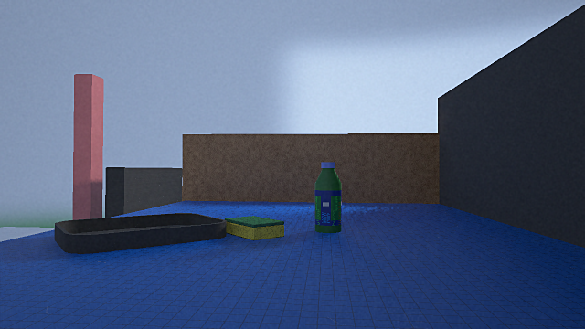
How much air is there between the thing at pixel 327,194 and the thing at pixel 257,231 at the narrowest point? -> around 9 cm
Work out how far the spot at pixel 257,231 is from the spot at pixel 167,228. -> around 16 cm
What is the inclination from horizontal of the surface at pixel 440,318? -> around 0 deg
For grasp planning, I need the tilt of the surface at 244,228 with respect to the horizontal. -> around 89 deg
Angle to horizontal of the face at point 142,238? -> around 90 deg
